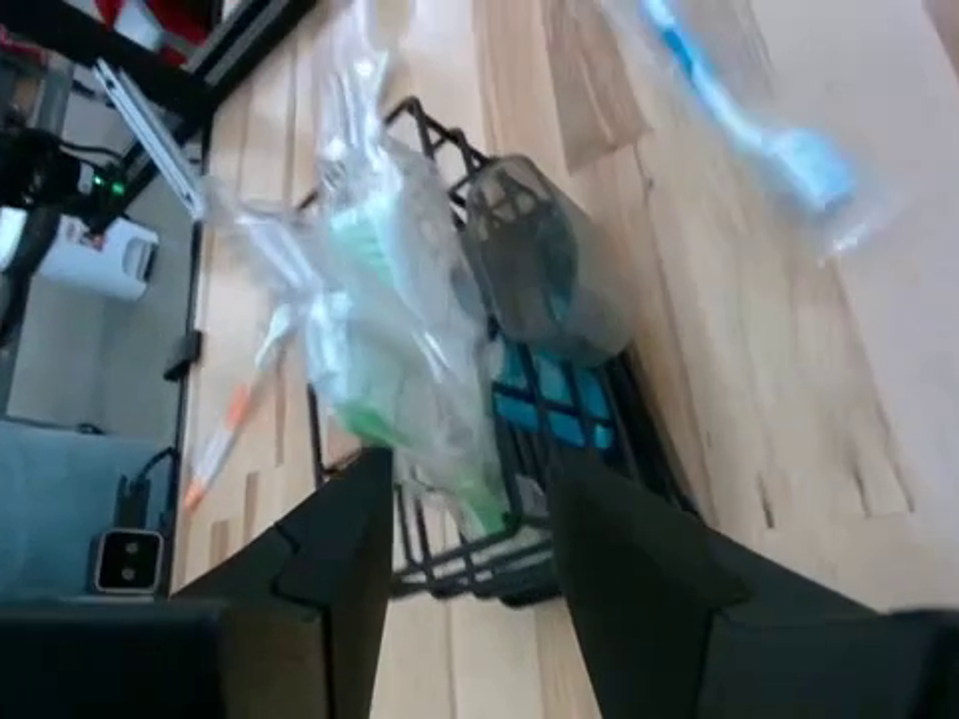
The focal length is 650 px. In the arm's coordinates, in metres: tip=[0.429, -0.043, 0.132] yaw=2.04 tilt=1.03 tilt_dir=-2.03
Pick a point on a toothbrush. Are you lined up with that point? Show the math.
Toothbrush: at (798, 152)
Spot straight below the gripper: (765, 544)
Gap right in the picture ≈ 0.038 m
Gap up in the picture ≈ 0.129 m
Picture right, in the arm's axes = (cos(yaw), sin(yaw)) = (cos(2.04), sin(2.04)) = (-0.452, 0.892)
Picture up, in the arm's axes = (-sin(yaw), cos(yaw)) = (-0.892, -0.452)
Move = gap right × picture right + gap up × picture up = 0.038 × (-0.452, 0.892) + 0.129 × (-0.892, -0.452) = (-0.132, -0.024) m
New position = tip + move = (0.429, -0.043) + (-0.132, -0.024) = (0.297, -0.067) m
Distance to move = √((-0.132)² + (-0.024)²) = 0.134 m
Lined up (within 0.02 m)? 0.134 ≥ 0.02, so no
